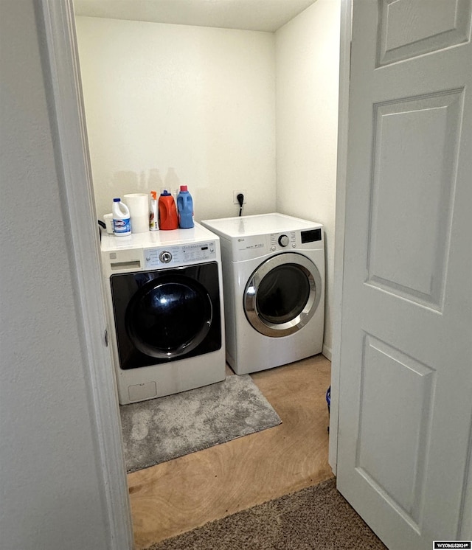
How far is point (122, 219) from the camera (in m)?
2.44
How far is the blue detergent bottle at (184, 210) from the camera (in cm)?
264.3
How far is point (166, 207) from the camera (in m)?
2.61
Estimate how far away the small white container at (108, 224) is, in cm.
250.6
